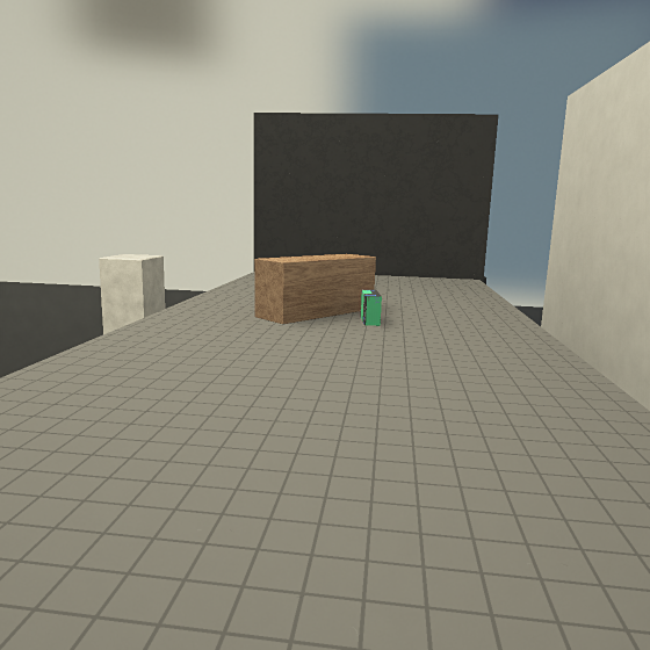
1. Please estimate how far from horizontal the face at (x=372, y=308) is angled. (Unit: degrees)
90
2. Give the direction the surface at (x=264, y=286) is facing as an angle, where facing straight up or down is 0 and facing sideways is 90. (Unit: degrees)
90
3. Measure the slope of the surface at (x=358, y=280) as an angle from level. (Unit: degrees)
90
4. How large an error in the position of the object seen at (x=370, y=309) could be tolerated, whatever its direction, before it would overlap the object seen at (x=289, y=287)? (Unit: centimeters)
4
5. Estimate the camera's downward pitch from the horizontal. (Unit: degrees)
12
